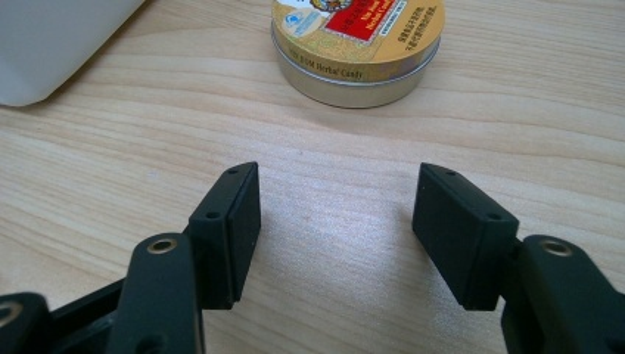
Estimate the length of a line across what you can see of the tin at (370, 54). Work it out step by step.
Actual size ≈ 6.2 cm
Edge pixels: (277, 54), (435, 54)
Apparent size = 435 - 277 = 158 px
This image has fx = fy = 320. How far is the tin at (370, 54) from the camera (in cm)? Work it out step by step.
Distance from the camera = focal length * actual size / apparent size = 320 * 6.2 / 158 = 12.6 cm
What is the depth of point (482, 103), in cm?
13.5
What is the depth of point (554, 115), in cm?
13.1
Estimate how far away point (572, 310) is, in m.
0.05
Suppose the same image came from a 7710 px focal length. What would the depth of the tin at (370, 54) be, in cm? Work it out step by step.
Distance from the camera = focal length * actual size / apparent size = 7710 * 6.2 / 158 = 302.5 cm
